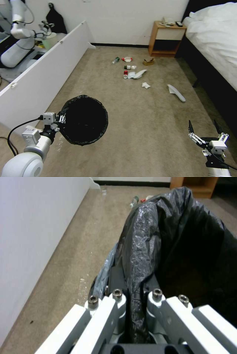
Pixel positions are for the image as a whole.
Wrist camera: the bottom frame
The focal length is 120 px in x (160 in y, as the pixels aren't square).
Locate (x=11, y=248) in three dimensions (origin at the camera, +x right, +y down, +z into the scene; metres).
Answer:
(-0.435, -0.052, 0.483)

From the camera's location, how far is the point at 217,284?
0.612 ft

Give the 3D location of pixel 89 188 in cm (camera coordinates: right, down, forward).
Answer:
(-36.9, -75.2, 154.6)

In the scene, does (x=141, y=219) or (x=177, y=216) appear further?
(x=177, y=216)

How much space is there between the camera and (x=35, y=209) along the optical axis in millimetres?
610

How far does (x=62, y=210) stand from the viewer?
877mm

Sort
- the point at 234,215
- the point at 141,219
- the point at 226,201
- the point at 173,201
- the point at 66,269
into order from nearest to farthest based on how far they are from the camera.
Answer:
the point at 141,219 → the point at 173,201 → the point at 66,269 → the point at 234,215 → the point at 226,201

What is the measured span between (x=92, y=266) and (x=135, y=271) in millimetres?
650

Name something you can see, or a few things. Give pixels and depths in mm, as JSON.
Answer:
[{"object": "crinkled black bag", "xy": [148, 238], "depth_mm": 119}]

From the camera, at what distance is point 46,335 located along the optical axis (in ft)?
1.613

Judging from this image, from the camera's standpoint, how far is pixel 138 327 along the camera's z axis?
9.1cm

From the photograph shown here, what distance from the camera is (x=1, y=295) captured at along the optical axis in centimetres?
44.6

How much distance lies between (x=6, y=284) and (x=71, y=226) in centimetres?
61.3

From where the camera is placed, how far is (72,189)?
1042 mm

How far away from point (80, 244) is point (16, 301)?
0.459 m

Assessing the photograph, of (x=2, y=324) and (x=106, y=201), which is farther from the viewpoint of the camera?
(x=106, y=201)

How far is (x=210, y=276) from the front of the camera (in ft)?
0.624

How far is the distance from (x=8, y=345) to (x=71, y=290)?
282 mm
